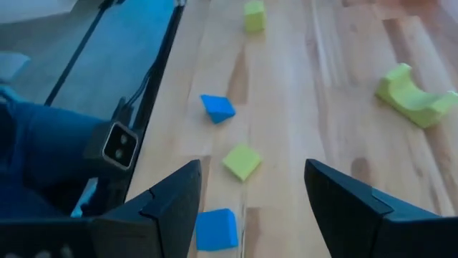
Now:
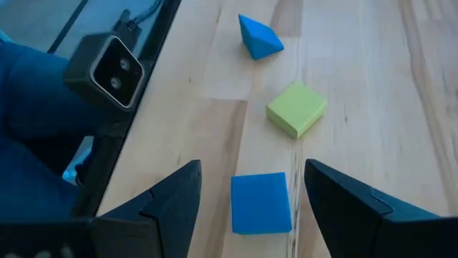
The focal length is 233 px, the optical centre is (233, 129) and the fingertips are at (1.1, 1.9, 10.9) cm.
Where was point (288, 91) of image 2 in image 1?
[236, 149]
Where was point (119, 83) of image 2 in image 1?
[121, 152]
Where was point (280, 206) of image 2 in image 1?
[229, 230]
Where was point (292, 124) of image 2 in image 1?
[238, 173]
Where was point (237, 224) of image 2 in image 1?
[201, 244]
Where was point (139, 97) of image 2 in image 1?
[136, 157]
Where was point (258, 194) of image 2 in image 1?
[214, 223]
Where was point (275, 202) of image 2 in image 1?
[225, 227]
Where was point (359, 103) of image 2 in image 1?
[284, 154]
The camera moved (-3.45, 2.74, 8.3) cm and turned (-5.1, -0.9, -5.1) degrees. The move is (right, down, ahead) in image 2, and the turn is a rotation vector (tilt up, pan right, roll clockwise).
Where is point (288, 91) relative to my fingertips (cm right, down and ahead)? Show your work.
Same point in image 1: (236, 149)
Lens distortion: small
Corrected for the turn = (236, 149) rotated by (5.1, 0.9, 5.1) degrees = (239, 129)
Parallax in x = 239 - 288 = -49 px
Pixels from centre = 239 - 233 = 6 px
Depth = (focal length * move right - pixels from centre * move ahead) / parallax = (233 * (-3.45) - 6 * 8.3) / (-49) = (-803.85 - 49.8) / (-49) = -853.65 / (-49) = 17.4 cm
Right of the camera = (x - centre x) * depth / focal length = (288 - 233) * 17.4 / 233 = 4.1 cm
Down from the camera = (y - centre y) * depth / focal length = (91 - 129) * 17.4 / 233 = -2.8 cm
Offset = (right, down, depth) - fingertips = (4.1, -2.8, 17.4) - (1.1, 1.9, 10.9) = (3.0, -4.7, 6.5) cm
Between the fingers? no
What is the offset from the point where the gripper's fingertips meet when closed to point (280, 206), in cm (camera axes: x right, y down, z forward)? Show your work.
Same point in image 1: (229, 230)
Lens distortion: small
Corrected for the turn = (229, 230) rotated by (5.1, 0.9, 5.1) degrees = (225, 206)
Parallax in x = 225 - 280 = -55 px
Pixels from centre = 225 - 233 = -8 px
Depth = (focal length * move right - pixels from centre * move ahead) / parallax = (233 * (-3.45) - (-8) * 8.3) / (-55) = (-803.85 - (-66.4)) / (-55) = -737.45 / (-55) = 13.4 cm
Right of the camera = (x - centre x) * depth / focal length = (280 - 233) * 13.4 / 233 = 2.7 cm
Down from the camera = (y - centre y) * depth / focal length = (206 - 129) * 13.4 / 233 = 4.4 cm
Offset = (right, down, depth) - fingertips = (2.7, 4.4, 13.4) - (1.1, 1.9, 10.9) = (1.6, 2.5, 2.5) cm
Between the fingers? no
